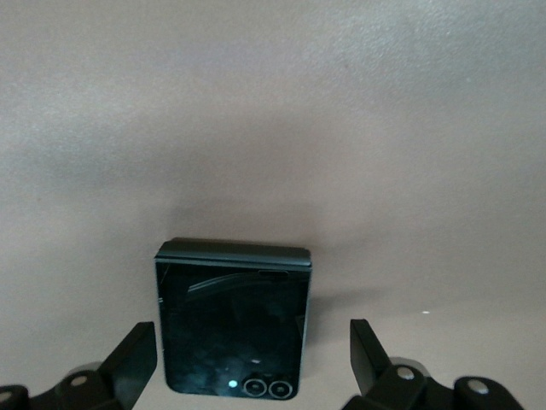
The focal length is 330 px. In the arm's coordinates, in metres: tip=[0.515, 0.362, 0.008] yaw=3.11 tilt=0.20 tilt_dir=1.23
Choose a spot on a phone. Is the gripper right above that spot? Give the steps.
Phone: pixel (232, 319)
Spot straight below the gripper: (253, 326)
Gap right in the image ≈ -0.009 m
Gap up in the image ≈ 0.007 m
Image right, in the arm's axes = (cos(yaw), sin(yaw)) = (cos(3.11), sin(3.11)) = (-1.000, 0.032)
Image up, in the arm's axes = (-sin(yaw), cos(yaw)) = (-0.032, -1.000)
Move = gap right × image right + gap up × image up = -0.009 × (-1.000, 0.032) + 0.007 × (-0.032, -1.000) = (0.009, -0.007) m
Target = tip + move = (0.515, 0.362) + (0.009, -0.007) = (0.524, 0.355) m
Distance to move = √(0.009² + (-0.007)²) = 0.011 m
Lined up (within 0.02 m)? 0.011 < 0.02, so yes
